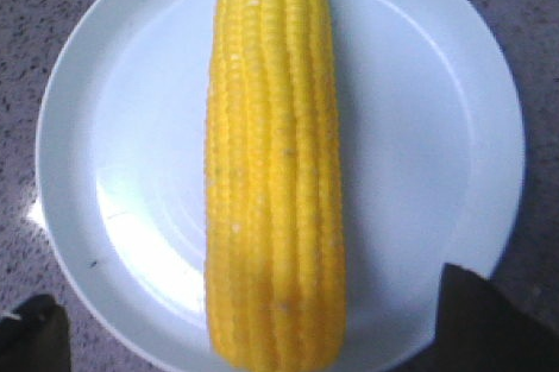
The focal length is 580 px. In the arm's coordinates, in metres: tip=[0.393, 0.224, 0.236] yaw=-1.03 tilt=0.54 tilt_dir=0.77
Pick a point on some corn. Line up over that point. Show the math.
Corn: pixel (276, 276)
Where the gripper would land: (289, 308)
Error right in the picture ~ -0.003 m
Error up in the picture ~ 0.010 m
Picture right, in the arm's axes = (cos(yaw), sin(yaw)) = (cos(-1.03), sin(-1.03)) = (0.515, -0.857)
Picture up, in the arm's axes = (-sin(yaw), cos(yaw)) = (0.857, 0.515)
Move = error right * picture right + error up * picture up = -0.003 * (0.515, -0.857) + 0.010 * (0.857, 0.515) = (0.007, 0.008) m
Goal = tip + move = (0.393, 0.224) + (0.007, 0.008) = (0.400, 0.232) m
Length of the move = sqrt(0.007**2 + 0.008**2) = 0.011 m
Lined up to begin with (within 0.02 m)? 0.011 < 0.02, so yes
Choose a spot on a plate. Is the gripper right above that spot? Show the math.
Plate: pixel (432, 136)
Where the gripper would land: (289, 308)
Error right in the picture ~ 0.056 m
Error up in the picture ~ 0.063 m
Picture right, in the arm's axes = (cos(yaw), sin(yaw)) = (cos(-1.03), sin(-1.03)) = (0.515, -0.857)
Picture up, in the arm's axes = (-sin(yaw), cos(yaw)) = (0.857, 0.515)
Move = error right * picture right + error up * picture up = 0.056 * (0.515, -0.857) + 0.063 * (0.857, 0.515) = (0.083, -0.016) m
Goal = tip + move = (0.393, 0.224) + (0.083, -0.016) = (0.476, 0.208) m
Length of the move = sqrt(0.083**2 + (-0.016)**2) = 0.085 m
Lined up (within 0.02 m)? 0.085 >= 0.02, so no
